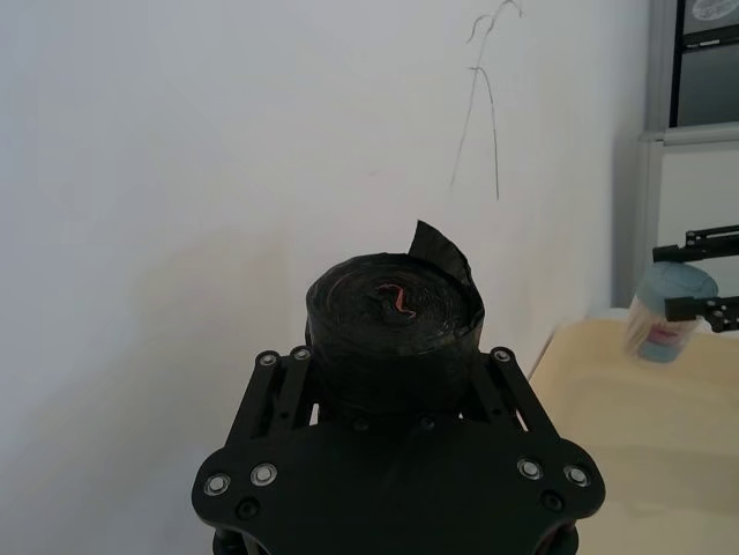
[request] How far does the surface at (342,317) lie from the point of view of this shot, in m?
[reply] 0.135 m
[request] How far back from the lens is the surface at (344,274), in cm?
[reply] 14.8 cm
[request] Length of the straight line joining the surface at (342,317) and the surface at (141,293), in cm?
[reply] 8.8 cm
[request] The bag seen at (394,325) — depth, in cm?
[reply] 13.1 cm
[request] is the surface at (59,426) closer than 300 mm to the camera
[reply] yes
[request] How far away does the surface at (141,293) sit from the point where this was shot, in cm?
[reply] 17.3 cm
